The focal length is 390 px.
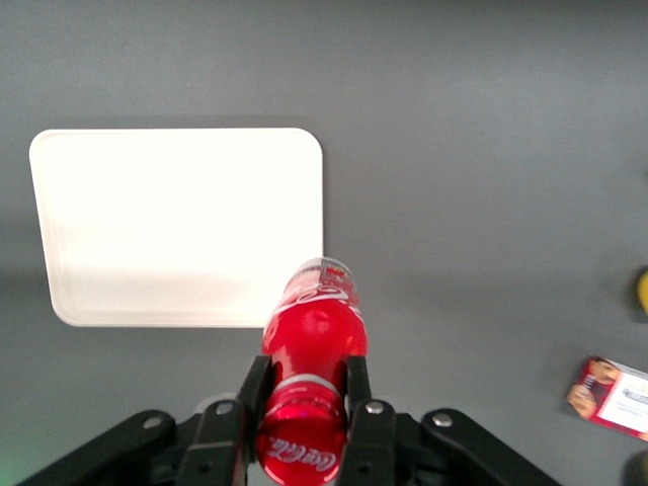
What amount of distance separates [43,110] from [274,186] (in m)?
0.308

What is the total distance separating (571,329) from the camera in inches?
21.66

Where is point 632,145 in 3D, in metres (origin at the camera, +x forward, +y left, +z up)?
(0.506, -0.398, 0.129)

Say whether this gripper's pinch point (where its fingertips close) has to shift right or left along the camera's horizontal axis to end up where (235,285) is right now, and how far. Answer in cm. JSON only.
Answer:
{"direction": "left", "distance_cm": 11.7}

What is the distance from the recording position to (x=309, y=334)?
0.160 metres

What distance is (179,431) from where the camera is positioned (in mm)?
104

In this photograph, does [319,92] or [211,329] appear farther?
[211,329]

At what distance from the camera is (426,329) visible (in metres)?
0.550

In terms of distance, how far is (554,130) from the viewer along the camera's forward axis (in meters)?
0.502

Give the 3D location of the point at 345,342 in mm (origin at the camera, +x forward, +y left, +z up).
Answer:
(163, -7, -41)

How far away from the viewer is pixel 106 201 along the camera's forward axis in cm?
51.1

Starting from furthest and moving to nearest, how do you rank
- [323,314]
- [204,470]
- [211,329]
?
1. [211,329]
2. [323,314]
3. [204,470]

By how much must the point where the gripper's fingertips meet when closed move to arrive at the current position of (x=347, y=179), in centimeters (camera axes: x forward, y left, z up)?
(35.8, -3.5, 13.7)

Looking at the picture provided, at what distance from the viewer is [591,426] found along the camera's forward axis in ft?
1.899

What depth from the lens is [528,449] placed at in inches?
23.08

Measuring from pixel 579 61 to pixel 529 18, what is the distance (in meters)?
0.085

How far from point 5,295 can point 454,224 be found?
62.7 centimetres

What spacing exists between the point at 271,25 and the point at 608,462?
78.5cm

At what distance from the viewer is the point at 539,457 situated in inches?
23.19

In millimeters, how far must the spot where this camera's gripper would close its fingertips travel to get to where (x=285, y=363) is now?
13

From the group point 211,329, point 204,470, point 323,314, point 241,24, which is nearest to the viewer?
point 204,470

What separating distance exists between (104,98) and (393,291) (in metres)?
0.450

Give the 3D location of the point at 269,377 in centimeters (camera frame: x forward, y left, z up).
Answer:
(14.3, 2.2, -4.9)

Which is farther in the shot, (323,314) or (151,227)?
(151,227)

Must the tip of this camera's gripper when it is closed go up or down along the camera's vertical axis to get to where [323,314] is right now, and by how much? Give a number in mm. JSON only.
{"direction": "up", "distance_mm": 22}

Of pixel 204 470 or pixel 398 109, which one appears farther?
pixel 398 109

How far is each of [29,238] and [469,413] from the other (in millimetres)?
667
